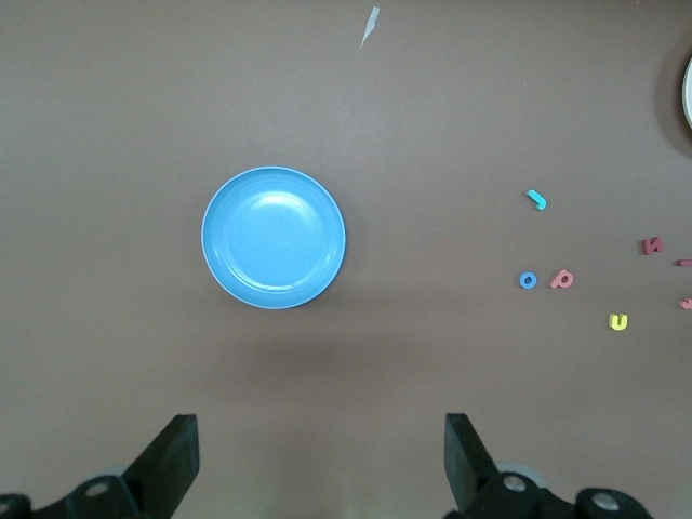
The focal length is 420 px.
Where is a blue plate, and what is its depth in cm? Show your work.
Pixel: (273, 224)
Endpoints: (222, 186), (323, 288)
Size in pixels = sqrt((323 - 222)^2 + (288 - 186)^2) = 144 px
Actual size ≈ 19.6 cm
Depth = focal length * actual size / size in pixels = 420 * 19.6 / 144 = 57.2 cm
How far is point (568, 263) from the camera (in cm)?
62.0
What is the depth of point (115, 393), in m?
0.63
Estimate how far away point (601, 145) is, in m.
0.59
